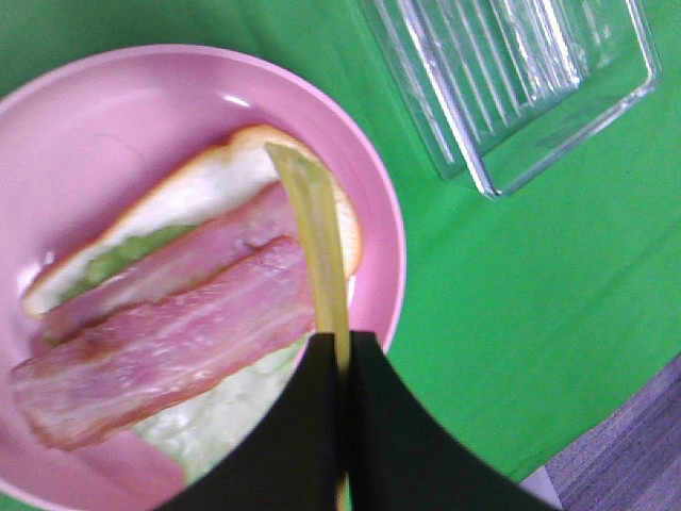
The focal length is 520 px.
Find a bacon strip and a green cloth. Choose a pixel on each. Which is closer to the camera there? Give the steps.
Bacon strip: at (154, 356), depth ≈ 21.2 cm
Green cloth: at (540, 314), depth ≈ 35.1 cm
Depths: 21.2 < 35.1
Closer: bacon strip
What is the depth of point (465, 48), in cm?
30.3
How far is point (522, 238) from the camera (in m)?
0.338
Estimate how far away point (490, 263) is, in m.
0.330
